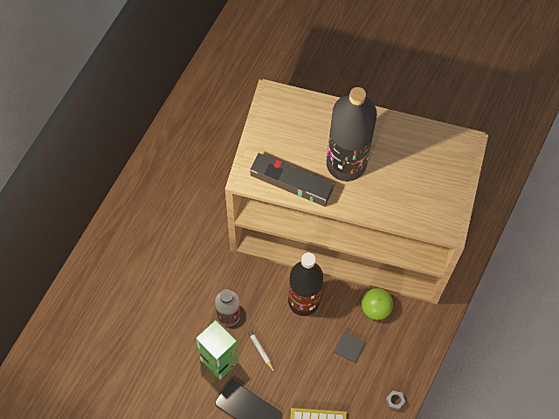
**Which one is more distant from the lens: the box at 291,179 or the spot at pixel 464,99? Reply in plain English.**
Of the box at 291,179 and the spot at pixel 464,99, the camera is farther from the spot at pixel 464,99.

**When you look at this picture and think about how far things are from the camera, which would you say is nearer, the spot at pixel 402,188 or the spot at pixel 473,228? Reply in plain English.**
Of the spot at pixel 402,188 and the spot at pixel 473,228, the lower depth value goes to the spot at pixel 402,188.

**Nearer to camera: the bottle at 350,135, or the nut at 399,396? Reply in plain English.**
When the bottle at 350,135 and the nut at 399,396 are compared by distance to the camera, the closer is the bottle.

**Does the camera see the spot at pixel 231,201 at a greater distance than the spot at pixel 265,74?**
No

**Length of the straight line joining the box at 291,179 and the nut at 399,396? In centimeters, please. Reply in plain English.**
The actual distance between the box at 291,179 and the nut at 399,396 is close to 61 cm.

